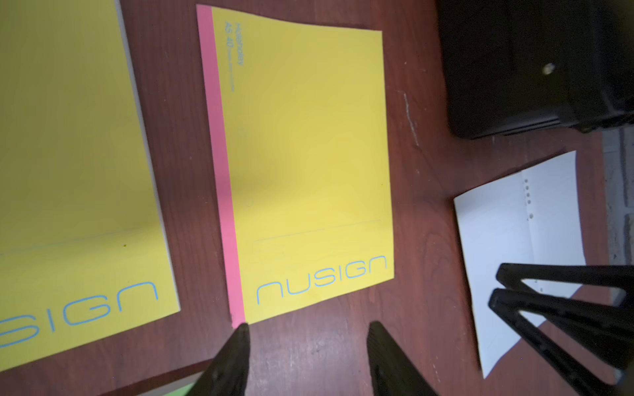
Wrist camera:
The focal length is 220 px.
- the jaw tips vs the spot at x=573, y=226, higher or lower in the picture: lower
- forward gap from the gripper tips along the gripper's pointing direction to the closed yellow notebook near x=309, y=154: 120mm
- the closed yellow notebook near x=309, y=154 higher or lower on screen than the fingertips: higher
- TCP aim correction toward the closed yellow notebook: 3mm to the left; 37mm up
